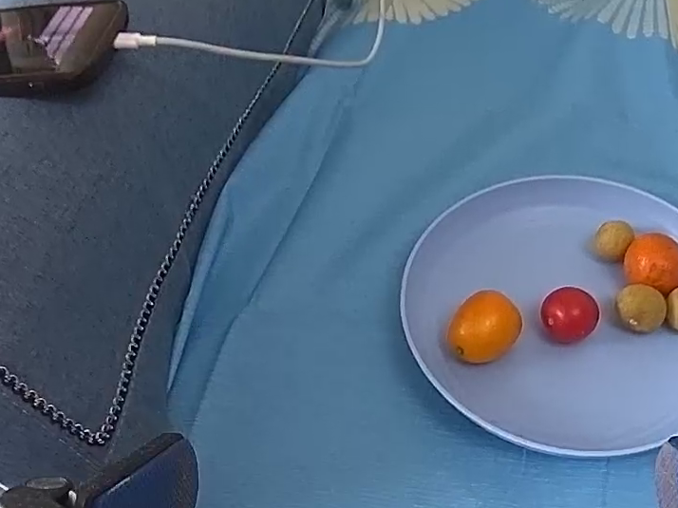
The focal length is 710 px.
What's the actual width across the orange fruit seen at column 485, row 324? 41 mm
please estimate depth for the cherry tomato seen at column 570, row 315 376 mm
